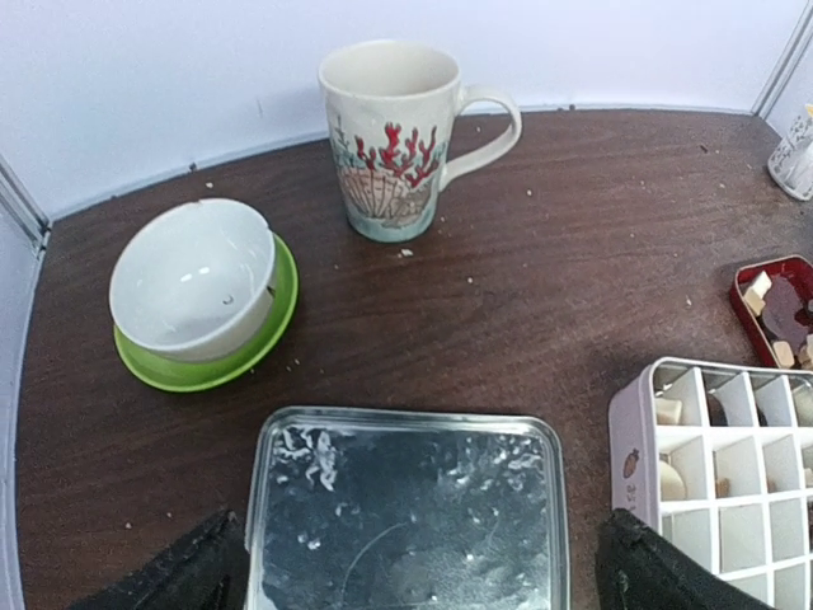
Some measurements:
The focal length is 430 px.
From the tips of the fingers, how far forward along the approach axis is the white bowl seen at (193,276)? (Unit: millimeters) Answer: about 210 millimeters
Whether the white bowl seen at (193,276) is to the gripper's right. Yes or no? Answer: no
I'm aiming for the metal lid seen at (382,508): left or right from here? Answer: left
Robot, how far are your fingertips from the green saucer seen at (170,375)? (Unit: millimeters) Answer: about 238 millimeters
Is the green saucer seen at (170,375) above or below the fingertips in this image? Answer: above
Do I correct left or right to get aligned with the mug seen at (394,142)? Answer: left
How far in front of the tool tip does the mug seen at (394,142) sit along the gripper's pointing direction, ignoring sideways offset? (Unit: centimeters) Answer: about 20.7 centimeters
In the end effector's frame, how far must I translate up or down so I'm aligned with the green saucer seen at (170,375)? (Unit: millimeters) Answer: down by 56 millimeters
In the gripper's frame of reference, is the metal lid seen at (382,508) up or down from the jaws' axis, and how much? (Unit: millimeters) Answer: down by 115 millimeters
